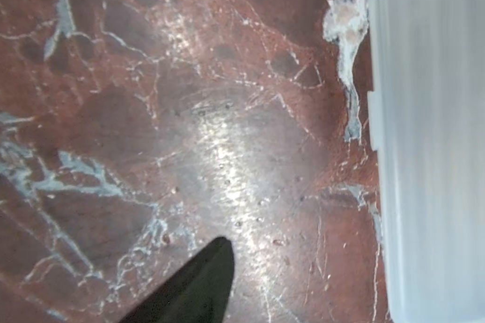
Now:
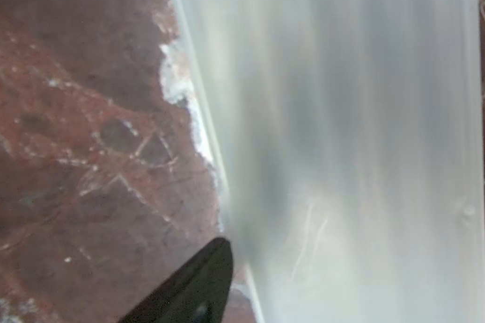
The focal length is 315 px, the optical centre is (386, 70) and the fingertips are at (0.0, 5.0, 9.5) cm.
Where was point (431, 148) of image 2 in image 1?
out of view
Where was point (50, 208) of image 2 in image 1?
[219, 119]
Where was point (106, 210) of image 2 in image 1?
[263, 122]
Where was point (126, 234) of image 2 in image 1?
[274, 142]
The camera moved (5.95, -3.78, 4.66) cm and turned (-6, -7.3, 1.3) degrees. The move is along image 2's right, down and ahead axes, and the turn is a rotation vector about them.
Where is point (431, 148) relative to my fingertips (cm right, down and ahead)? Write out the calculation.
Match in image 1: out of view, so can't triangulate
Depth by eye: about 10.3 cm
Right of the camera: about 1.5 cm
Down from the camera: about 2.4 cm
From the fingertips = (right, down, depth) - fingertips = (1.5, 2.4, 10.3) - (0.0, 5.0, 9.5) = (1.5, -2.6, 0.8) cm
If I closed now, would that point be between the fingertips? no
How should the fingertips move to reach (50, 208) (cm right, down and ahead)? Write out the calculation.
Match in image 1: (219, 119)
Lens distortion: small
With the camera's turn undone = (219, 119) rotated by (6, 7.3, -1.3) degrees = (270, 87)
Parallax in x = 270 - 50 = 220 px
Pixels from centre = 270 - 386 = -116 px
Depth = (focal length * move right - pixels from centre * move ahead) / parallax = (315 * 5.95 - (-116) * 4.66) / 220 = (1874.25 - (-540.56)) / 220 = 2414.81 / 220 = 11.0 cm
Right of the camera: about -11.8 cm
Down from the camera: about 4.5 cm
From the fingertips = (right, down, depth) - fingertips = (-11.8, 4.5, 11.0) - (0.0, 5.0, 9.5) = (-11.8, -0.5, 1.5) cm
If I closed now, would that point be between the fingertips? no
